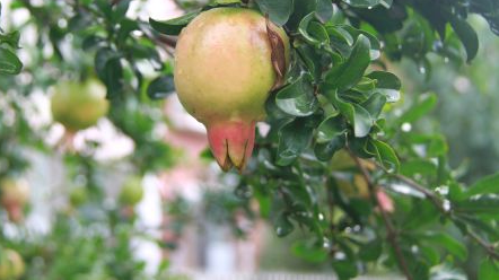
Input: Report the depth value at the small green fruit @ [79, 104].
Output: 116.6 cm
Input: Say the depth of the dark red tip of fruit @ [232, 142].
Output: 61.2 cm
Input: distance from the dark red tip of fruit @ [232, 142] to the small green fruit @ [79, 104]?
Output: 57.6 cm
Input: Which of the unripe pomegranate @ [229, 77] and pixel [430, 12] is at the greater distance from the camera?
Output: pixel [430, 12]
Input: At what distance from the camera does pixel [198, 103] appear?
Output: 60.2 cm
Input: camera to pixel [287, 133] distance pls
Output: 62.0 cm
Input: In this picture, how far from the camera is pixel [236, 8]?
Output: 62.5 cm
